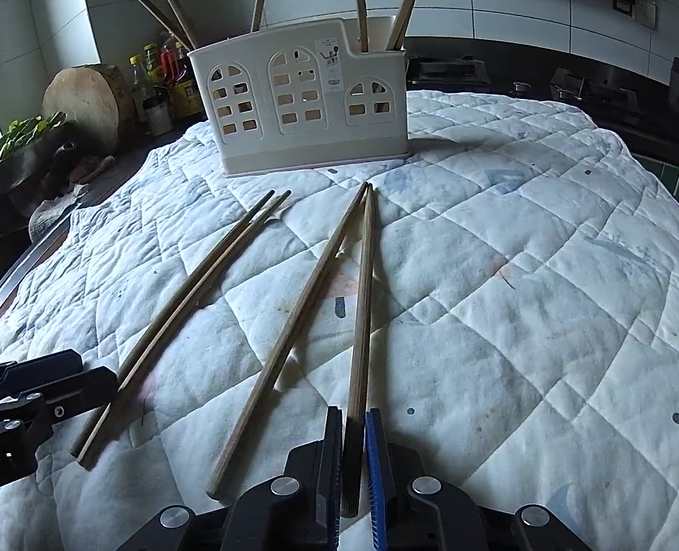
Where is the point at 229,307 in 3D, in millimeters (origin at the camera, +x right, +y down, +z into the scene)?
(-62, 17, 193)

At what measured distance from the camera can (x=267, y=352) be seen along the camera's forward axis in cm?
16.4

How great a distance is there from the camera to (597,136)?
36.6 centimetres

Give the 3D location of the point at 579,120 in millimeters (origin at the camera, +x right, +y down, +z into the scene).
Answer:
(371, -263, 430)

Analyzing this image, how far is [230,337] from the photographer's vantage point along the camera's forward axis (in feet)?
0.570

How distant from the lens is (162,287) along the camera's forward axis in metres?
0.219

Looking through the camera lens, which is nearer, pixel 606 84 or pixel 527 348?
pixel 527 348

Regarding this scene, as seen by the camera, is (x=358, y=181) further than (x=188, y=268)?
Yes

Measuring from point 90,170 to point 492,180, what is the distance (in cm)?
81.7

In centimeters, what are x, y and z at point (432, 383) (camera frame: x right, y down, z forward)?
(3.8, 4.4, 13.8)

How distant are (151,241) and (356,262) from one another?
0.188 metres

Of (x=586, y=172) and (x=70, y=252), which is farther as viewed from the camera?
(x=70, y=252)

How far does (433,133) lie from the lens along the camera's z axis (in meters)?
0.384

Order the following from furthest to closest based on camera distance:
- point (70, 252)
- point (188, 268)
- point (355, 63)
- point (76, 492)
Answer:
point (70, 252) > point (355, 63) > point (188, 268) > point (76, 492)

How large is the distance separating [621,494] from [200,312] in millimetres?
226

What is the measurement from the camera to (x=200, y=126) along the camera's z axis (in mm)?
622

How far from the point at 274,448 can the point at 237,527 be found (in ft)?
0.226

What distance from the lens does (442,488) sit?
70mm

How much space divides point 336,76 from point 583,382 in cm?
28.9

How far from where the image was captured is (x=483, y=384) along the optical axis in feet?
0.437

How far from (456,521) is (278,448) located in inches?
3.29

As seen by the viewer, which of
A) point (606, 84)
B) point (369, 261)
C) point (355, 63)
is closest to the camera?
point (369, 261)

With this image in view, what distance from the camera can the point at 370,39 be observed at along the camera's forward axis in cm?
28.8
